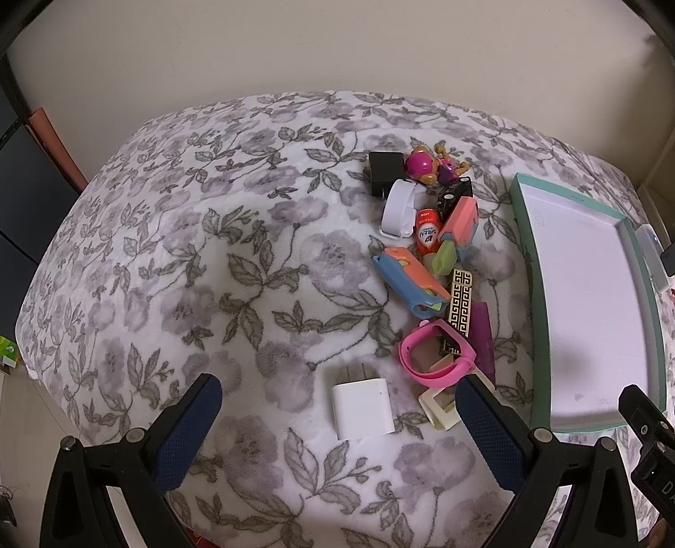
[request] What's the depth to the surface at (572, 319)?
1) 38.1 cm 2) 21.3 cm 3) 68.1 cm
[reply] 2) 21.3 cm
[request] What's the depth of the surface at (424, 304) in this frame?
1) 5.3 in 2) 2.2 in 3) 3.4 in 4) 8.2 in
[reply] 4) 8.2 in
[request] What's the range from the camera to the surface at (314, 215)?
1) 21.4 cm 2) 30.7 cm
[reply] 2) 30.7 cm
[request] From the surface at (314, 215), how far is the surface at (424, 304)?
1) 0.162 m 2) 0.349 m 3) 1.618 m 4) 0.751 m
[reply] 1) 0.162 m
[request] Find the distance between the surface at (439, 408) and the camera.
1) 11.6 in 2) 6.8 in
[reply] 2) 6.8 in
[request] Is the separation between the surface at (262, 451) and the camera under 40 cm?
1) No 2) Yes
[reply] 2) Yes
